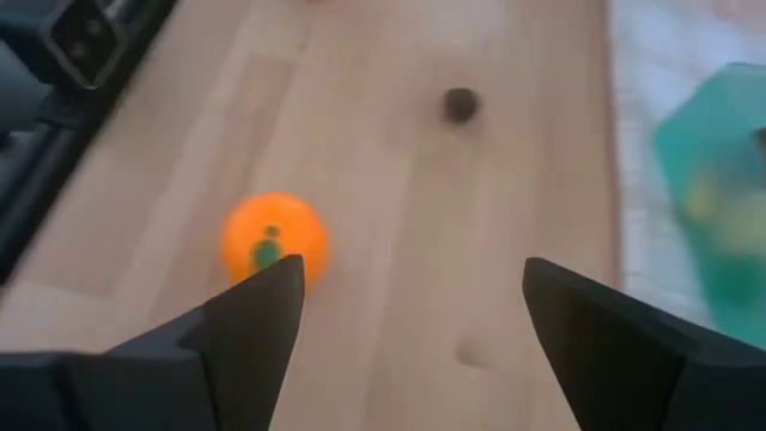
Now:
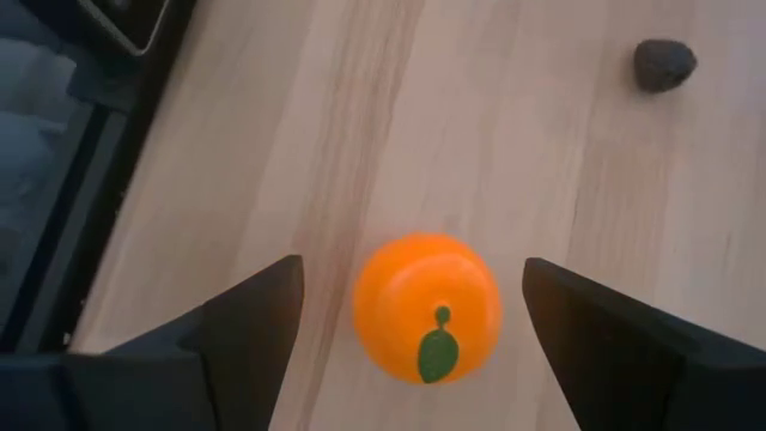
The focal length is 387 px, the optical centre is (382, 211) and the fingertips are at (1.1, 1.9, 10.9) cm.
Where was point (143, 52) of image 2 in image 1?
[92, 87]
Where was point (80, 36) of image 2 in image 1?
[54, 79]
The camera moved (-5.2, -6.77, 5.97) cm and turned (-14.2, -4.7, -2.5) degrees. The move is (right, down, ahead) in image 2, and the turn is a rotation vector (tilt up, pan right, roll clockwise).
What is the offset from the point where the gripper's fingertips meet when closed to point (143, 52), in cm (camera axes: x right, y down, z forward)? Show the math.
In image 1: (92, 87)
Lens distortion: small
With the camera's turn undone = (92, 87) rotated by (14.2, 4.7, 2.5) degrees = (116, -32)
Shift in y = -32 - 52 = -84 px
Pixels from centre = -32 - 211 = -243 px
Depth = (focal length * move down - pixels from centre * move ahead) / shift = (387 * (-6.77) - (-243) * 5.97) / (-84) = (-2619.99 - (-1450.71)) / (-84) = -1169.28 / (-84) = 13.9 cm
Right of the camera = (x - centre x) * depth / focal length = (143 - 382) * 13.9 / 387 = -8.6 cm
Down from the camera = (y - centre y) * depth / focal length = (52 - 211) * 13.9 / 387 = -5.7 cm
Offset = (right, down, depth) - fingertips = (-8.6, -5.7, 13.9) - (1.1, 1.9, 10.9) = (-9.7, -7.6, 3.0) cm
Between the fingers? no
